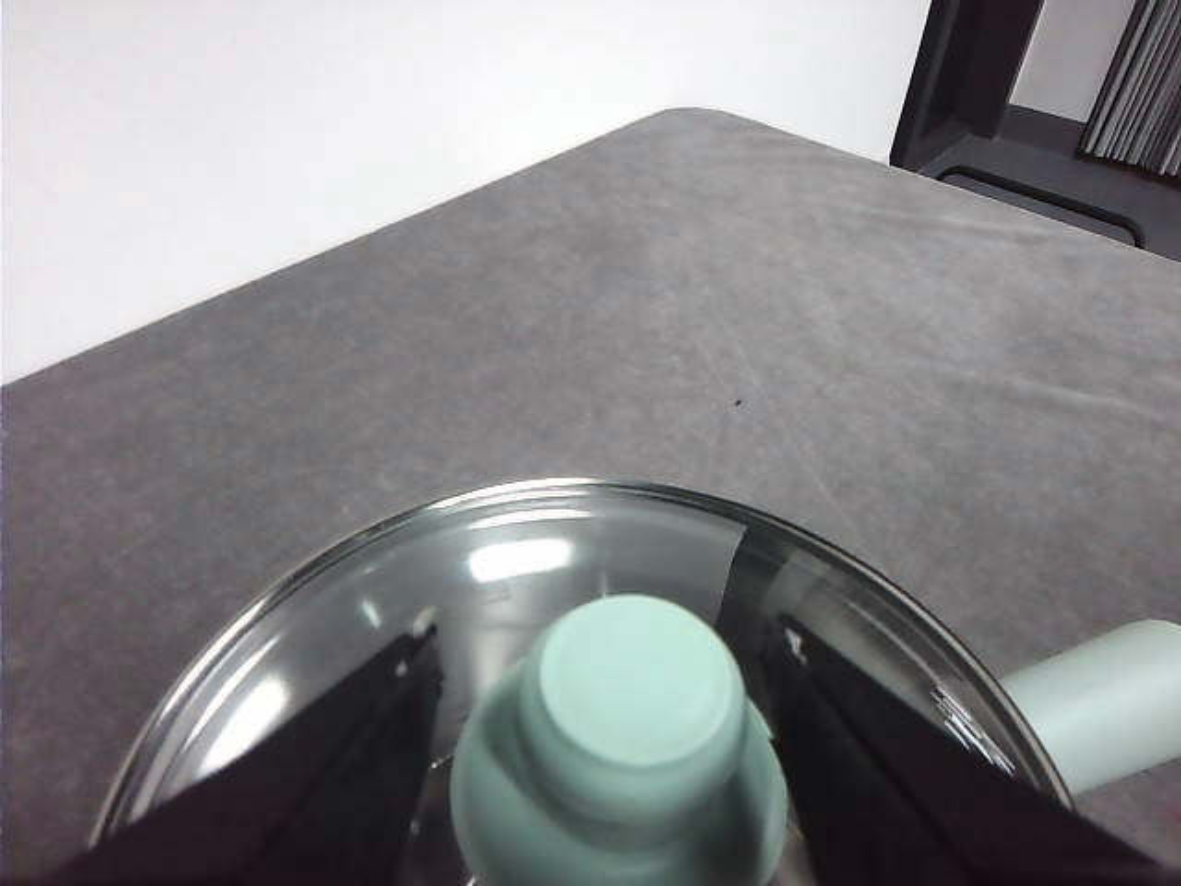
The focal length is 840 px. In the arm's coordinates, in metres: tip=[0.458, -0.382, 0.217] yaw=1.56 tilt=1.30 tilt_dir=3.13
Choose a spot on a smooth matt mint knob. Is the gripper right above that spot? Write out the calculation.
Smooth matt mint knob: pixel (626, 737)
Spot straight below the gripper: (610, 645)
Offset right in the picture: about 0.002 m
Offset up in the picture: about -0.020 m
Picture right, in the arm's axes = (cos(yaw), sin(yaw)) = (cos(1.56), sin(1.56)) = (0.011, 1.000)
Picture up, in the arm's axes = (-sin(yaw), cos(yaw)) = (-1.000, 0.011)
Move = offset right * picture right + offset up * picture up = 0.002 * (0.011, 1.000) + (-0.020) * (-1.000, 0.011) = (0.020, 0.002) m
Target = tip + move = (0.458, -0.382) + (0.020, 0.002) = (0.478, -0.380) m
Distance to move = sqrt(0.020^2 + 0.002^2) = 0.02010 m
Lined up (within 0.02 m)? 0.02010 >= 0.02, so no
